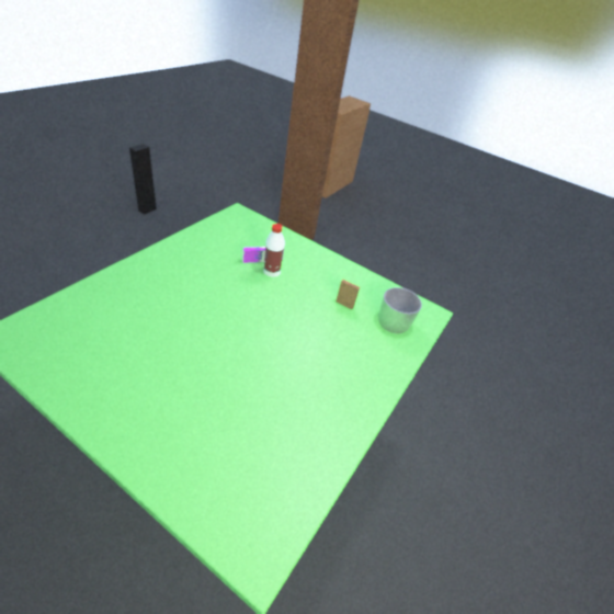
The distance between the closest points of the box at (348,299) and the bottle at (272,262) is 19.1cm.
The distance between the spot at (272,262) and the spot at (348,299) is 24.3cm.
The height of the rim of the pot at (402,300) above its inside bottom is 8.4cm.
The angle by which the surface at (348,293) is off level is 90 degrees.
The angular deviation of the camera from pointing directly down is 48 degrees.
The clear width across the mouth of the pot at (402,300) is 9.6cm.
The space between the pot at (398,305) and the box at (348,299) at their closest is 6.6cm.
